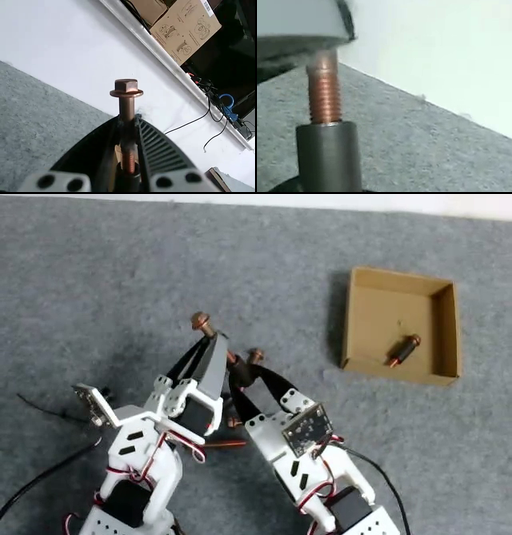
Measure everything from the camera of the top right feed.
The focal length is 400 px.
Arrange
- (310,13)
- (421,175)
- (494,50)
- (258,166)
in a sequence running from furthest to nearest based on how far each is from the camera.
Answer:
(494,50)
(421,175)
(258,166)
(310,13)

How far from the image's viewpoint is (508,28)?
450 mm

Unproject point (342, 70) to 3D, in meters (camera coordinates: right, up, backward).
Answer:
(-0.059, 0.035, -0.559)

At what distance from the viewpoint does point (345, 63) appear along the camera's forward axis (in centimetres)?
58.1

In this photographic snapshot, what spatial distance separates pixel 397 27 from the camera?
51.9 centimetres

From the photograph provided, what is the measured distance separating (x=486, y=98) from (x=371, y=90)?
0.471 ft

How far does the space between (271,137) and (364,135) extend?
9.6cm

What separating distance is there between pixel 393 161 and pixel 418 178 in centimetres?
3.1

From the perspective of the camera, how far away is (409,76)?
53.0 centimetres

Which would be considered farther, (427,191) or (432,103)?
(432,103)

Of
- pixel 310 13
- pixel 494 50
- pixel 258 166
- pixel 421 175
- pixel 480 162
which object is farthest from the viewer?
pixel 494 50

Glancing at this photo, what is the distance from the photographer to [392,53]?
0.534 metres

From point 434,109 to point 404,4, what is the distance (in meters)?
0.136

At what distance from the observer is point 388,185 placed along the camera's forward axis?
0.351m

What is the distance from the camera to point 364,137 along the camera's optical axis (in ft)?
1.362

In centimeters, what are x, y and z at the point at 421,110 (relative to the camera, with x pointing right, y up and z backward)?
(4.7, -1.8, -50.1)

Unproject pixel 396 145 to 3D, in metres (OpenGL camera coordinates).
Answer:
(0.012, -0.052, -0.414)

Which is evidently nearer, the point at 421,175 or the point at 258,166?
the point at 258,166

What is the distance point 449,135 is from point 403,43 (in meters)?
0.139

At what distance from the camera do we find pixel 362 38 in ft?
1.813

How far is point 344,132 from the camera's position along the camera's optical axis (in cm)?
10.9

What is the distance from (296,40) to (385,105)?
399mm

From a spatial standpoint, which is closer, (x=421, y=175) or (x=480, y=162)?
(x=421, y=175)
